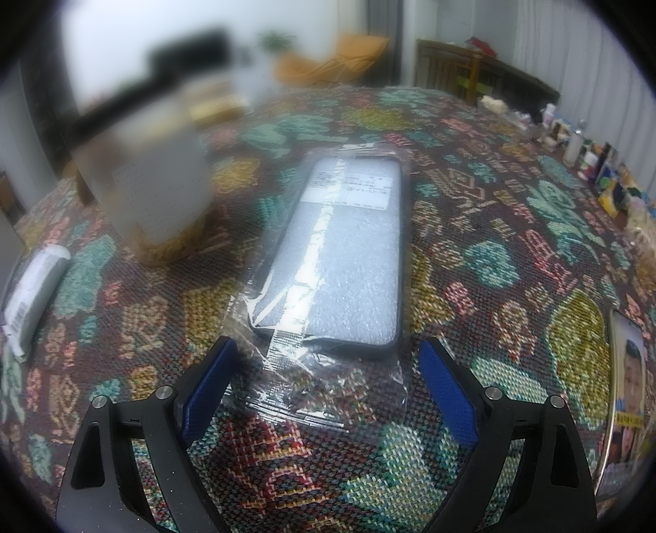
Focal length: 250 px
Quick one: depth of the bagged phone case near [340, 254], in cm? The bagged phone case near [340, 254] lies at roughly 13.1 cm from the camera.
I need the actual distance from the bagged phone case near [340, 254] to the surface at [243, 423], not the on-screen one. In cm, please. The real-world distance between the bagged phone case near [340, 254] and the surface at [243, 423] is approximately 9.5 cm.
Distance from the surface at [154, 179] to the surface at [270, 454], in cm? A straight line from the surface at [270, 454] to the surface at [154, 179] would be 14.4 cm long.
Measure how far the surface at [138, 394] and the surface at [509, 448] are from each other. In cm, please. The segment joining the surface at [138, 394] and the surface at [509, 448] has a length of 15.8 cm.
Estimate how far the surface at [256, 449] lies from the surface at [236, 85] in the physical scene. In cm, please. The surface at [256, 449] lies at a distance from the surface at [236, 85] of about 271.9 cm.
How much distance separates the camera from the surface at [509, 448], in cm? The scene depth at the surface at [509, 448] is 4.2 cm.
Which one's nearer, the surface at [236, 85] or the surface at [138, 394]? Comparing the surface at [236, 85] with the surface at [138, 394], the nearer to the camera is the surface at [138, 394].
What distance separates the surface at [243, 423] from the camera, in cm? The surface at [243, 423] sits 9.2 cm from the camera.
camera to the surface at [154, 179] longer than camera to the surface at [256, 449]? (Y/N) Y
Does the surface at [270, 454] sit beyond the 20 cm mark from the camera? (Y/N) N
